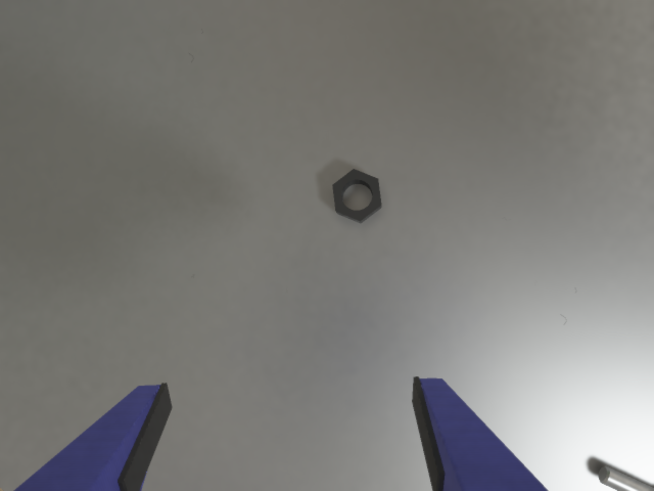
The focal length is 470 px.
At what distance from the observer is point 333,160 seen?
8.17 inches

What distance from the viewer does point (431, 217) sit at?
0.20 m

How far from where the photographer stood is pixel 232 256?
210mm

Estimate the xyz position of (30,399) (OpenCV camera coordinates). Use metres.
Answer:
(-0.136, 0.070, 0.216)

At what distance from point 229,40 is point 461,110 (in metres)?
0.11

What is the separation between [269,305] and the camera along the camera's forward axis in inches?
8.16

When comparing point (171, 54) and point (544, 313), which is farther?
point (171, 54)

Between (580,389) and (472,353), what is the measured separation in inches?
1.78

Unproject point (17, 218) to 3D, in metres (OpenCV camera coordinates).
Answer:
(-0.144, -0.013, 0.221)

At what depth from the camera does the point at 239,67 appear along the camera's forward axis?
21.4 centimetres

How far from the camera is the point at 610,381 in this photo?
0.19 m

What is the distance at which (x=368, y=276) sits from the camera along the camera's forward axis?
0.20 m

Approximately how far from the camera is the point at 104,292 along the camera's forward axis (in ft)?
0.70

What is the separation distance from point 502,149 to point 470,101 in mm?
25

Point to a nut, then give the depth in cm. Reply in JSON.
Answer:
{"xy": [353, 180], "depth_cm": 19.7}

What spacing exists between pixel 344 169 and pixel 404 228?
3.7 centimetres

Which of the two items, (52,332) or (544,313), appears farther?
(52,332)
